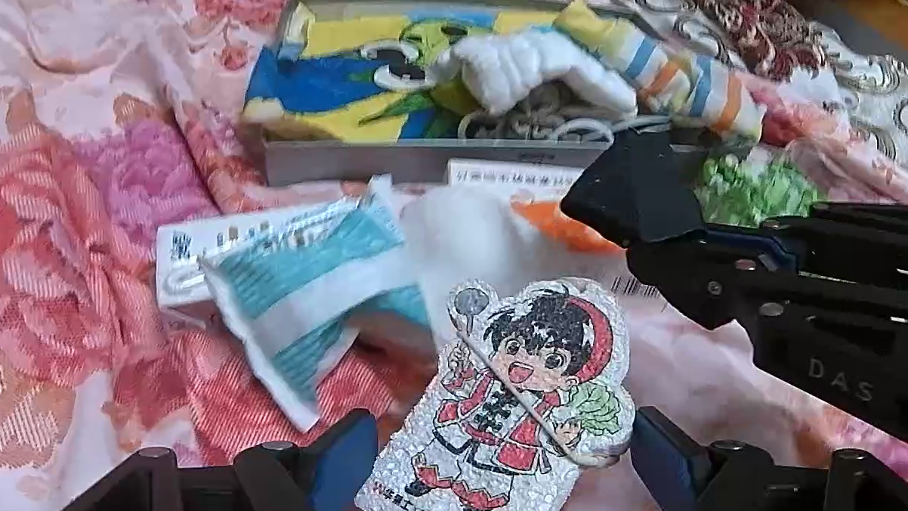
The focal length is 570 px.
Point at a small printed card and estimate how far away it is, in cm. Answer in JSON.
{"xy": [474, 478], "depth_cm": 13.4}
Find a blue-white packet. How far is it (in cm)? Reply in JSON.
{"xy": [332, 280], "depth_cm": 19.9}
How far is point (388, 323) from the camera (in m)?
0.212
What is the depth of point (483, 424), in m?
0.143
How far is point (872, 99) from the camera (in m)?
0.472
